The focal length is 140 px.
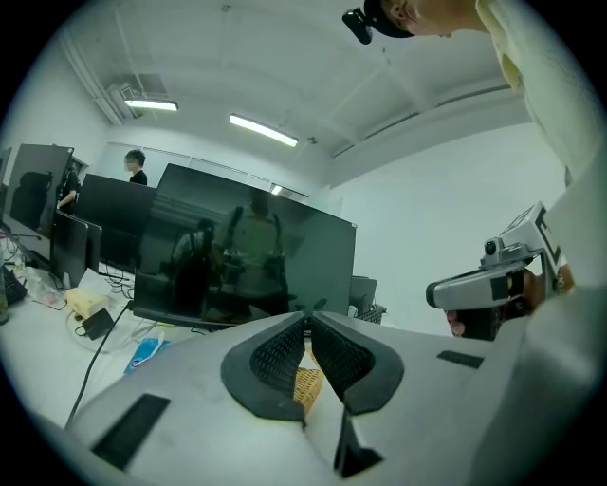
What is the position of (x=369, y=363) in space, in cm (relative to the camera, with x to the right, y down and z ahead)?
(2.8, 5.4, 4.9)

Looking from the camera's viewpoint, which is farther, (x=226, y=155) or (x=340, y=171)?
(x=340, y=171)

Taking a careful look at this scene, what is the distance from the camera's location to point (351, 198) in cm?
232.4

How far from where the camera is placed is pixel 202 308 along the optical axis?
10.32 inches

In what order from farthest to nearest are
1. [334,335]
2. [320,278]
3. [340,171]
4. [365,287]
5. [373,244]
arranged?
[340,171] > [373,244] > [365,287] > [320,278] > [334,335]

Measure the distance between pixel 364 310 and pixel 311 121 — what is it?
3102 millimetres

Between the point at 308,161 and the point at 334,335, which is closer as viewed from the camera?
the point at 334,335

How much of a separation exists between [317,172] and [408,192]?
7.344 feet

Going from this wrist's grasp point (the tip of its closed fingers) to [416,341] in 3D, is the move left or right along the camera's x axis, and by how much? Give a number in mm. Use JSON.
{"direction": "right", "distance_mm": 43}

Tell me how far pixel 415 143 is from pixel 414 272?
5.570 feet

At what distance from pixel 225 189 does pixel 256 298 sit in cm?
27.8

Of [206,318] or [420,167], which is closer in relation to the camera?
[206,318]

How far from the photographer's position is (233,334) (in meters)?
0.069

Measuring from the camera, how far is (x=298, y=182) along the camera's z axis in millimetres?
3004

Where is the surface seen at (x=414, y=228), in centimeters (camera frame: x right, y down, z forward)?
(115.9, -15.0, 130.9)

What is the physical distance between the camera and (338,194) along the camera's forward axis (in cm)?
268.0

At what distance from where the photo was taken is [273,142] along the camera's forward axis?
2.673 meters

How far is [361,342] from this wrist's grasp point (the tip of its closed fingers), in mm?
54

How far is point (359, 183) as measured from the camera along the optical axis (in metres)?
2.218

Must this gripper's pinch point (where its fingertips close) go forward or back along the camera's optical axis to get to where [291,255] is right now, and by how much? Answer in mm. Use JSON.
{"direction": "forward", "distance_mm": 272}

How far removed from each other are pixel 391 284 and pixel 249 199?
1610mm

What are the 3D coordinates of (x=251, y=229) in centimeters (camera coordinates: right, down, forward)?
(-13.3, -3.2, 33.6)

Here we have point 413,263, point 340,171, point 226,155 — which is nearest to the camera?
point 413,263

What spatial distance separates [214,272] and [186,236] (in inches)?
4.03

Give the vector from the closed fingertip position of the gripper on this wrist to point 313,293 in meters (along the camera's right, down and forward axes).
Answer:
(0.013, 0.098, 0.296)

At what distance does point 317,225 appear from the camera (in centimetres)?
43.3

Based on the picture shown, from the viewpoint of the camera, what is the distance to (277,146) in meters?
2.721
